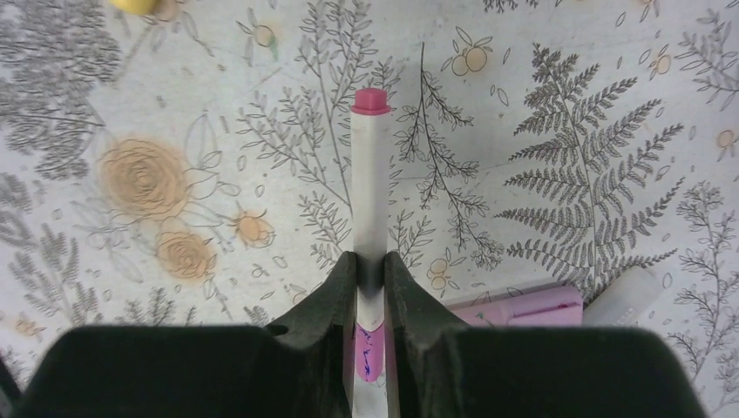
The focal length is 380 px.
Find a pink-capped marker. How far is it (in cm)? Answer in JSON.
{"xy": [370, 119], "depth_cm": 11.7}
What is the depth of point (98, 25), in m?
0.154
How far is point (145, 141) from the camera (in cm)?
17.2
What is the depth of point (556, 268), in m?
0.211
